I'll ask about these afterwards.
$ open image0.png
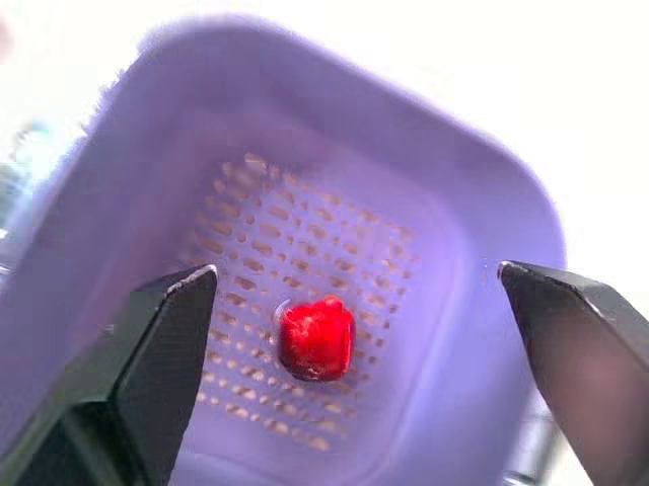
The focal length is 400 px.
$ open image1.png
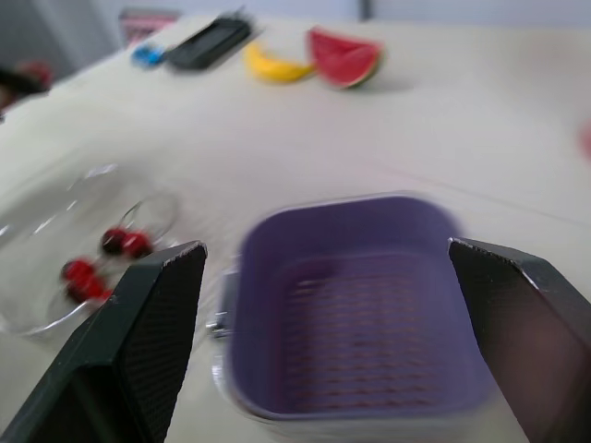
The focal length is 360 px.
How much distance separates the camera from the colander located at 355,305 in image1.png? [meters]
0.275 metres
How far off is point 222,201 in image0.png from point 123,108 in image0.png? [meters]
0.063 metres
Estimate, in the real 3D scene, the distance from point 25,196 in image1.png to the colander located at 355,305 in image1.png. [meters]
0.495 metres
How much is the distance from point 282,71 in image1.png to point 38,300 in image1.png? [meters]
0.458 metres
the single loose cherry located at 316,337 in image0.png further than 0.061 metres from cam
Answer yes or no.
Yes
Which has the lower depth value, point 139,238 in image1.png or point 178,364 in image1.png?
Point 178,364 in image1.png
